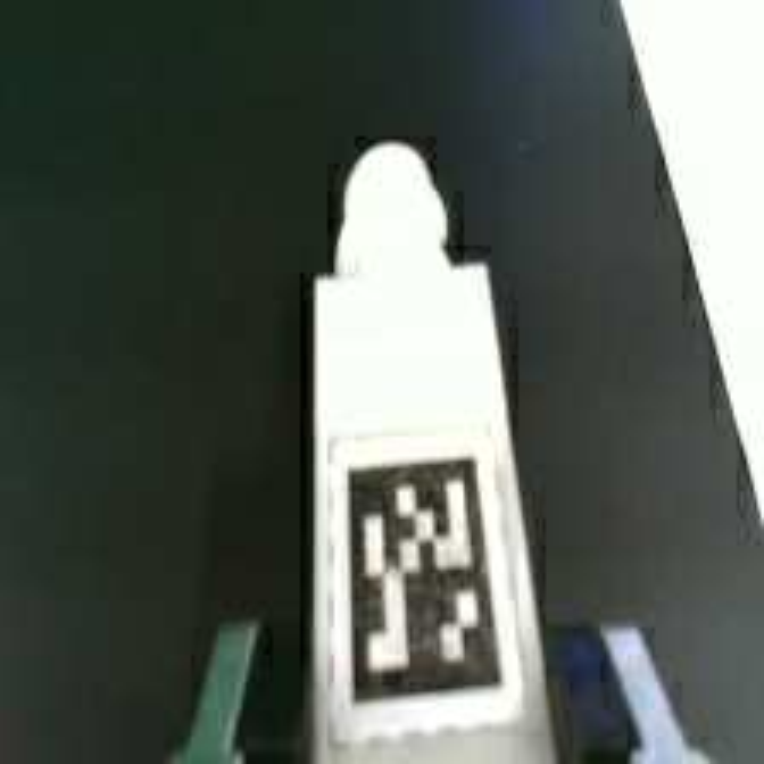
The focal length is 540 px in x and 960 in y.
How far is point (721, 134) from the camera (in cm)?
16.3
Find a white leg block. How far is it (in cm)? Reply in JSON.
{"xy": [410, 410], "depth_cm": 8.5}
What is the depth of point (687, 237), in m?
0.146
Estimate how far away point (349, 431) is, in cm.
8.2
